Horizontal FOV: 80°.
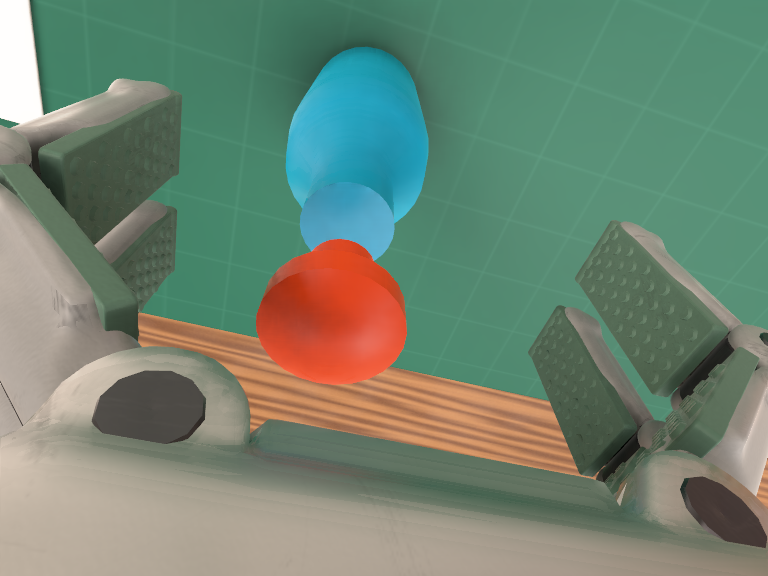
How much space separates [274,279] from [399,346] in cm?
3.4

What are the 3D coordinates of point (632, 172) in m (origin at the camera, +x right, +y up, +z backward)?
(0.175, 0.081, -0.322)

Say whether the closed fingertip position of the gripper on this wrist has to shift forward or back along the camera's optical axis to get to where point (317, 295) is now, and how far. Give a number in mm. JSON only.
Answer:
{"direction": "back", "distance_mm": 29}

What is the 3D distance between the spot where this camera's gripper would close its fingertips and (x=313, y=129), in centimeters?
7.8

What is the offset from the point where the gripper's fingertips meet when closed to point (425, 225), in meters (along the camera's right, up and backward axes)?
(0.031, 0.035, -0.217)

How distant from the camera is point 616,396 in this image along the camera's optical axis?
0.11 metres

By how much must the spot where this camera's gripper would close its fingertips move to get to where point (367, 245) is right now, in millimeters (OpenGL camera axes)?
(-6, 2, -30)

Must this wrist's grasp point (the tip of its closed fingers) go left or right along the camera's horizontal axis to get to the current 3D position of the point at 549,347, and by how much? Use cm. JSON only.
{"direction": "right", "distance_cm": 5.0}

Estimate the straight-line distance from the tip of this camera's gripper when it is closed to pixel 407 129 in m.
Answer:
0.08

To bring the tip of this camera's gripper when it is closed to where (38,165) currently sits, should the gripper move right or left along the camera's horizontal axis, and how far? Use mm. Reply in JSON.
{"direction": "left", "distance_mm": 56}

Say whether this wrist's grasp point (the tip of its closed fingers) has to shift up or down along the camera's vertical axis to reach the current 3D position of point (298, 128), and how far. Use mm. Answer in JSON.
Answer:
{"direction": "up", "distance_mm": 53}

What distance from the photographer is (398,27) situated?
0.27m

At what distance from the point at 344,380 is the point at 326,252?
34 millimetres

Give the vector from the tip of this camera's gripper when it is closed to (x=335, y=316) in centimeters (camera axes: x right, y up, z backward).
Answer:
(-1.1, -1.9, 2.8)

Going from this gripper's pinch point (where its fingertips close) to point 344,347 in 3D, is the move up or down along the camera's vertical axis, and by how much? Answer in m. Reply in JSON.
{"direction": "down", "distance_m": 0.026}

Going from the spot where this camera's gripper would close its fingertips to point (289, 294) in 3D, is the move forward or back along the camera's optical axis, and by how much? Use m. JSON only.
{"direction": "back", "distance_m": 0.027}

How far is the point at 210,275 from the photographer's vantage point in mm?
371

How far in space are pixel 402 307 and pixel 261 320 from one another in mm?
33

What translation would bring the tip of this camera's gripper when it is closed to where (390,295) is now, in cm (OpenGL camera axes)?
(0.1, -1.4, 2.5)

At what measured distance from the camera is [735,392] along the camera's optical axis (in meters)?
0.07
